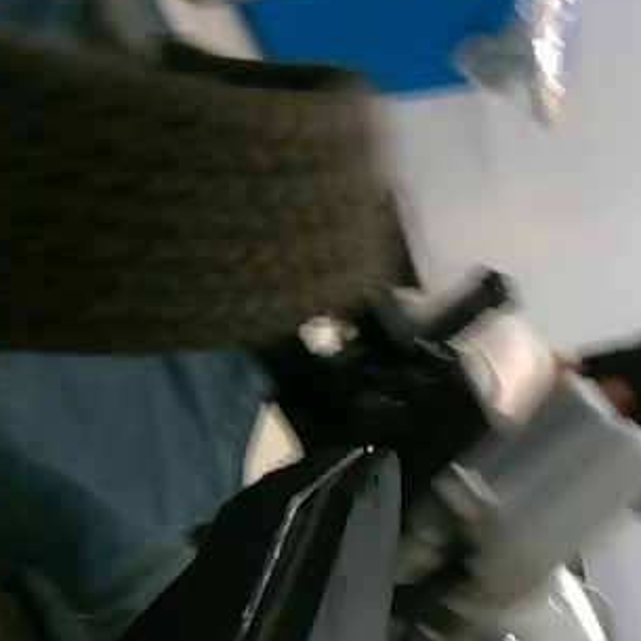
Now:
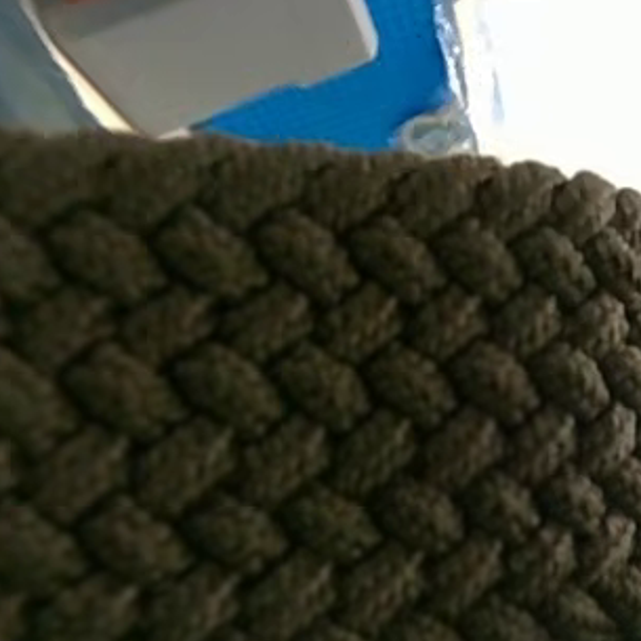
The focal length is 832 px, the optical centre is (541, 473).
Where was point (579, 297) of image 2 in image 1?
moved
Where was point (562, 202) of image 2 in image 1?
moved
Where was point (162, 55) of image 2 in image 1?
out of view
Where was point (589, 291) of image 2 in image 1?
moved
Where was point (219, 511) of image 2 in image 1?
moved
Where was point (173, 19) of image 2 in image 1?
out of view
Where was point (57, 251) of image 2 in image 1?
moved
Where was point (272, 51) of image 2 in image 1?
out of view
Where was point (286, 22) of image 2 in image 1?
out of view
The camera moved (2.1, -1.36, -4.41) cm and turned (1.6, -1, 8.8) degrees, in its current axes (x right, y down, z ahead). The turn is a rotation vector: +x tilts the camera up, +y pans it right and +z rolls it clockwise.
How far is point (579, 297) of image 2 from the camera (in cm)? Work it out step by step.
In image 1: it moved, so can't triangulate
Depth ≈ 6.1 cm
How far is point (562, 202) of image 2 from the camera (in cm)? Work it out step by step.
In image 1: it moved, so can't triangulate
Depth ≈ 6.1 cm
